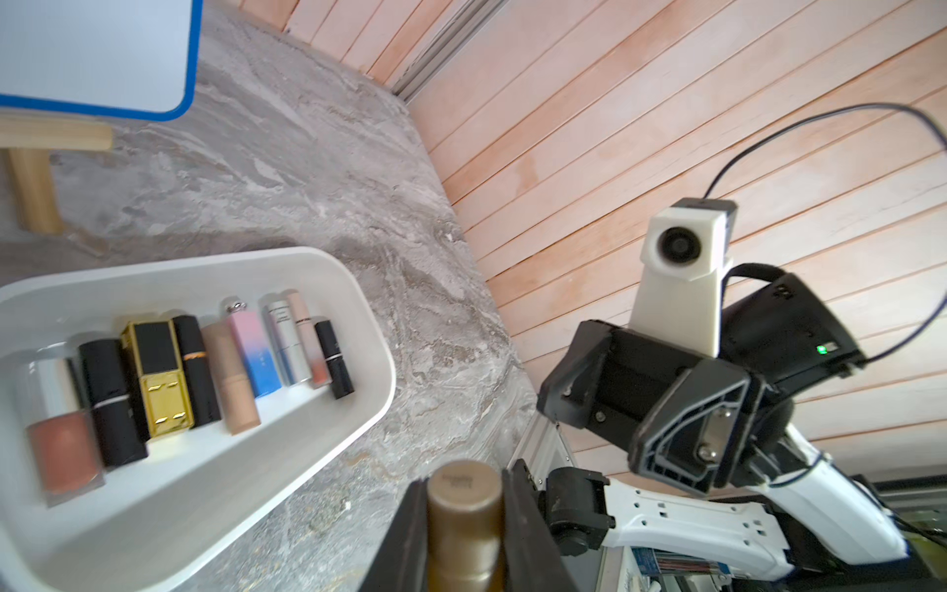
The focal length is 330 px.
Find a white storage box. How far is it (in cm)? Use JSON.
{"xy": [129, 537], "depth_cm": 20.0}
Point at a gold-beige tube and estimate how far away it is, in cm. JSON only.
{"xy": [465, 486], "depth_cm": 8.3}
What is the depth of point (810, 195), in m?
0.507
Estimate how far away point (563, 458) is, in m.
0.678
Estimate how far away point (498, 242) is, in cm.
72.8
